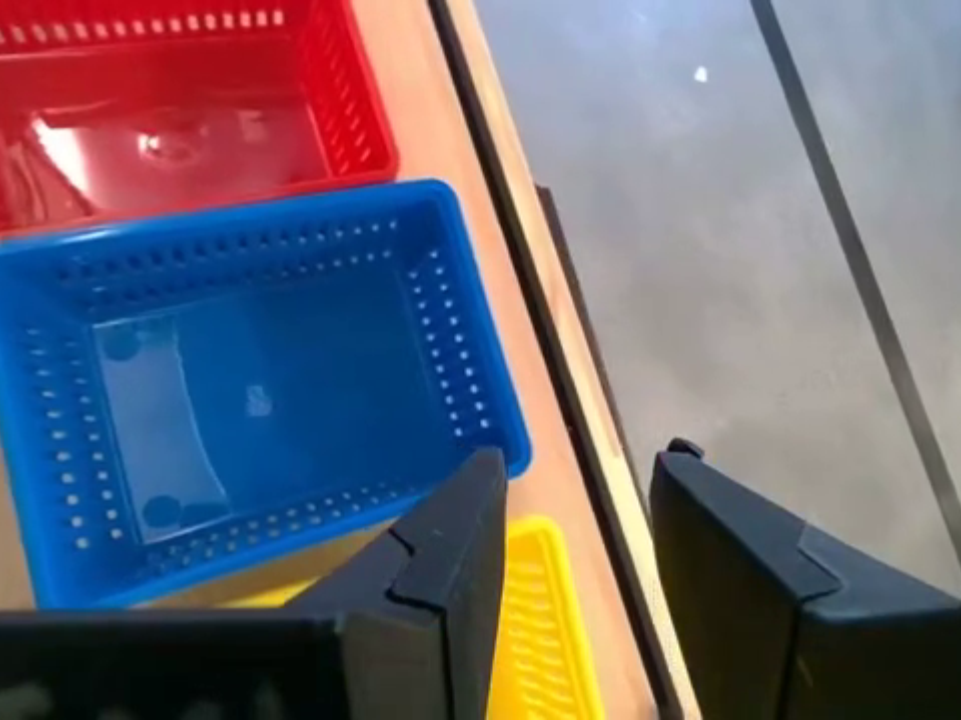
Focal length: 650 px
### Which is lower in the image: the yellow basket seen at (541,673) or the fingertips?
The yellow basket seen at (541,673).

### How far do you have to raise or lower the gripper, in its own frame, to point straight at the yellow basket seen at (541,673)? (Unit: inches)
Down 6 inches.

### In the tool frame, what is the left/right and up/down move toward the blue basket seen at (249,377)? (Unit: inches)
Left 5 inches / down 2 inches.

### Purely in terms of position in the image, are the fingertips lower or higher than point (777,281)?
Lower.

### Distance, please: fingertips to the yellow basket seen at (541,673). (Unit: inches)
7 inches.

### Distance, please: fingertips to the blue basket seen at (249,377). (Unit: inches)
8 inches.

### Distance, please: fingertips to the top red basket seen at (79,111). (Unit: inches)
12 inches.

